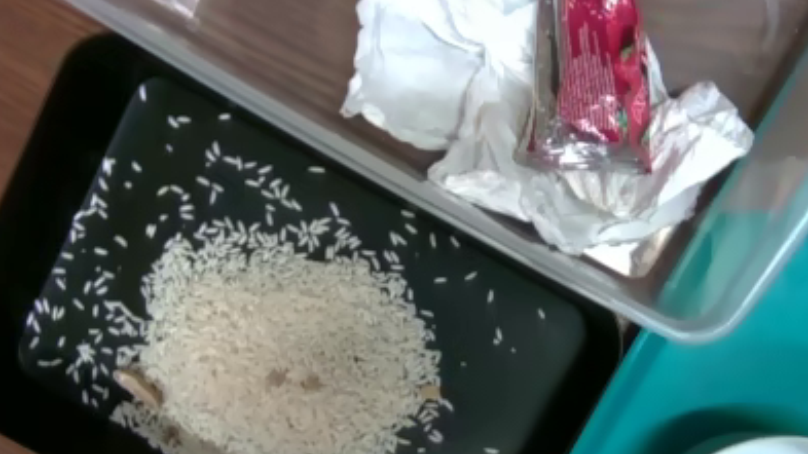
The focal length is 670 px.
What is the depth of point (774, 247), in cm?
21.5
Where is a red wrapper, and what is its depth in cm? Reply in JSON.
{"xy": [586, 126], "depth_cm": 25.7}
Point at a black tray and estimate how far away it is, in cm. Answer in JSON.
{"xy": [35, 411], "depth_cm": 33.0}
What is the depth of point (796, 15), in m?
0.298
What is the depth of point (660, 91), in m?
0.293
